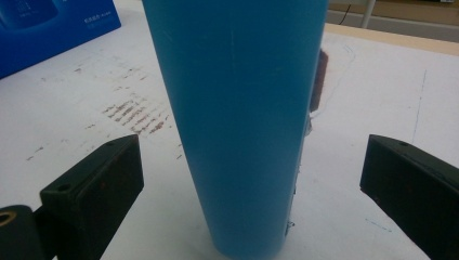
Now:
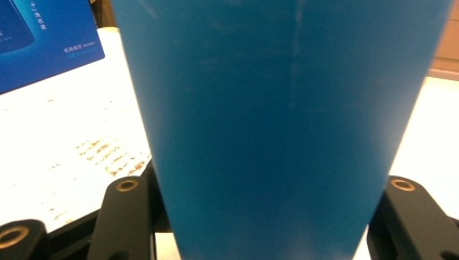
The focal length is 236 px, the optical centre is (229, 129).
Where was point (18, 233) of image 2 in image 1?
on the gripper
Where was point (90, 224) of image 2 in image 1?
on the gripper
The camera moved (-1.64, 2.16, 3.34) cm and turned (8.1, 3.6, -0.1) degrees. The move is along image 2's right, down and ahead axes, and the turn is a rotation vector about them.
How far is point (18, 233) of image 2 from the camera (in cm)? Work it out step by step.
Same point in image 1: it moves with the camera, so can't triangulate
Depth by eye ≈ 5.9 cm
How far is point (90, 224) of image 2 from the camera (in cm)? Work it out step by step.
Same point in image 1: it moves with the camera, so can't triangulate
Depth by eye ≈ 7.2 cm
